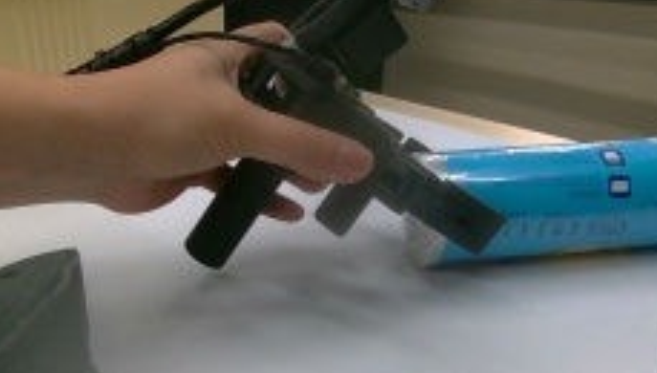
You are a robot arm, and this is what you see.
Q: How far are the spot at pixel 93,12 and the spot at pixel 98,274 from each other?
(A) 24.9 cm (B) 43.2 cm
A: A
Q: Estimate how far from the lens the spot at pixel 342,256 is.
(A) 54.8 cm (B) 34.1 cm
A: B
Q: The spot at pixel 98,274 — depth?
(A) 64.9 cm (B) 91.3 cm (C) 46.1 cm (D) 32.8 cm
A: D
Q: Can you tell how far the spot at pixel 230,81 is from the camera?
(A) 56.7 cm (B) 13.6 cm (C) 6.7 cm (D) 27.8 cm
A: D
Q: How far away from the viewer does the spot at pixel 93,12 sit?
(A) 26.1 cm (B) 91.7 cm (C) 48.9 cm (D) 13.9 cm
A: C
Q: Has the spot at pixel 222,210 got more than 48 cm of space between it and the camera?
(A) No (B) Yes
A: A
